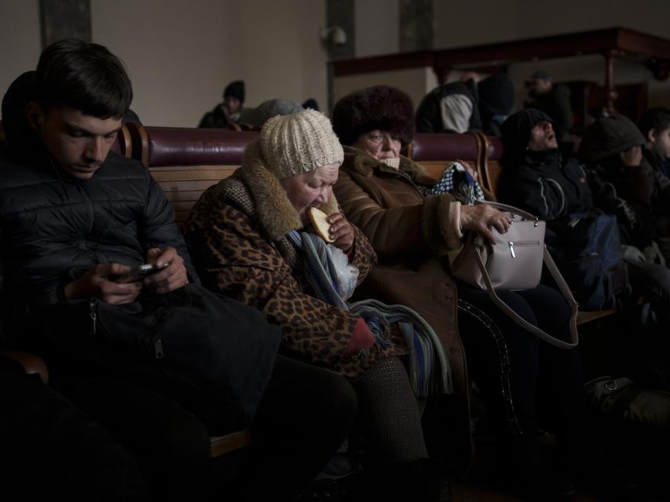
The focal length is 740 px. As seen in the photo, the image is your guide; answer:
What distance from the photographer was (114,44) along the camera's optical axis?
8.53 m

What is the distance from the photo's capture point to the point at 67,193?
1713 mm

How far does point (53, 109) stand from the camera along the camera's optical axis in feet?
5.41

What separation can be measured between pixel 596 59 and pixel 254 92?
4.52 metres

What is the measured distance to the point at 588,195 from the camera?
3.48 m

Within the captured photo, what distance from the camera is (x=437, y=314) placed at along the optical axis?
2.17 meters

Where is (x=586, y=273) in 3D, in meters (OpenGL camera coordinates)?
(0.95, -0.08, -2.81)

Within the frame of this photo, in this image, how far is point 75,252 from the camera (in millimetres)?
1709

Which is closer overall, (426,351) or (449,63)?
(426,351)

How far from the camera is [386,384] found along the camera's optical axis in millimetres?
1858

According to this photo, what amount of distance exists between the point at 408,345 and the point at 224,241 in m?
0.59

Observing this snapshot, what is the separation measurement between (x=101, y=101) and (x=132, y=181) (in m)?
0.27

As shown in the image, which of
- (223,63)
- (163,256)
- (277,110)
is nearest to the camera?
(163,256)

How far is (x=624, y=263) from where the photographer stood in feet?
9.84

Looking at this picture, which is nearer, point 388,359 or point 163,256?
point 163,256

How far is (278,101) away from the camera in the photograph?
10.8ft

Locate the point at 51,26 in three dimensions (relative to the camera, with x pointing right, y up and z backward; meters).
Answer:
(-3.00, 2.38, -7.83)

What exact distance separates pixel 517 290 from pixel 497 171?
4.32 ft

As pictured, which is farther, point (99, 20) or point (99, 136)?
point (99, 20)

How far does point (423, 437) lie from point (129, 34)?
7.81 metres

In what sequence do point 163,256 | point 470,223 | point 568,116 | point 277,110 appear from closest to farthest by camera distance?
point 163,256, point 470,223, point 277,110, point 568,116

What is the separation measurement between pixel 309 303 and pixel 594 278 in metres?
1.42

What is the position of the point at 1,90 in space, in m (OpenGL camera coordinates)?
(-3.42, 1.65, -7.58)
